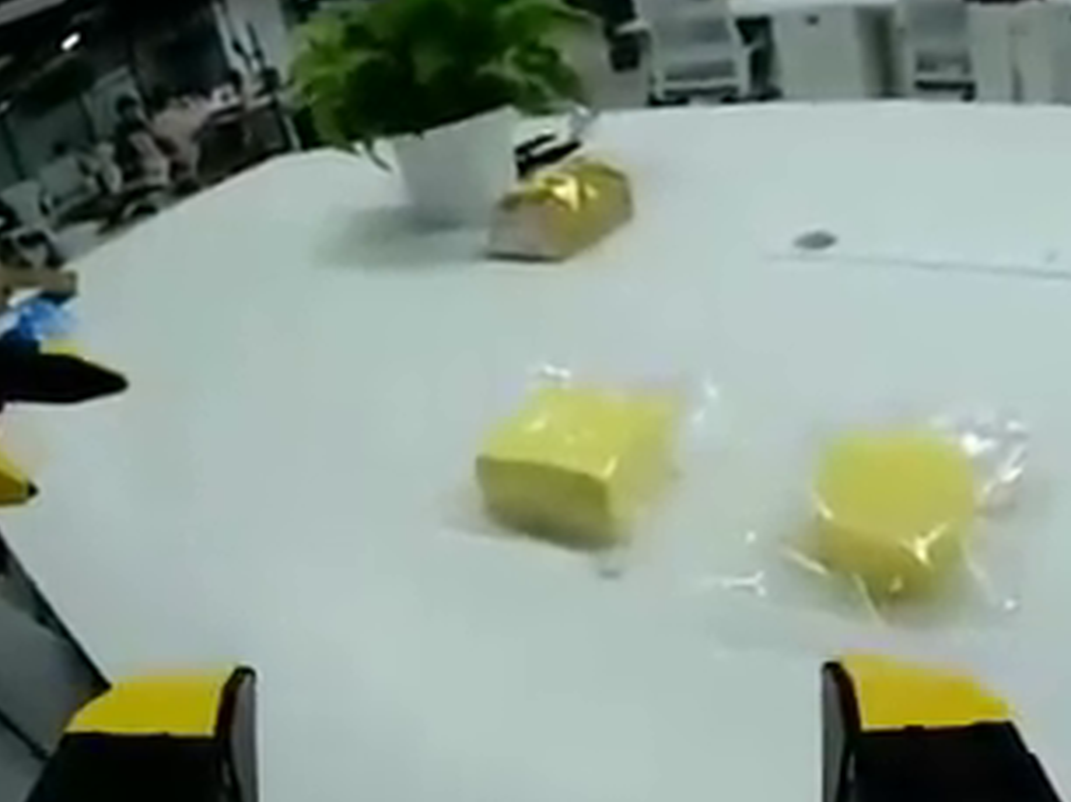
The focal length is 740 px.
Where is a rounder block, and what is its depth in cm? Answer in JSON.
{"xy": [897, 506], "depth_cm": 28.1}
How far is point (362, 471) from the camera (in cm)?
47.4
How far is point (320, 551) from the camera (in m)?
0.408
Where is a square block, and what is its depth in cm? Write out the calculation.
Position in the image: (579, 460)
Endpoints: (477, 454), (669, 474)
Span in the image = √((669 - 477)² + (474 - 454)²) = 193 px
True span ≈ 10.1 cm
Distance from the camera = focal length · true span / span in the image = 740 · 10.1 / 193 = 38.7 cm
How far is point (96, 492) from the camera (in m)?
0.529
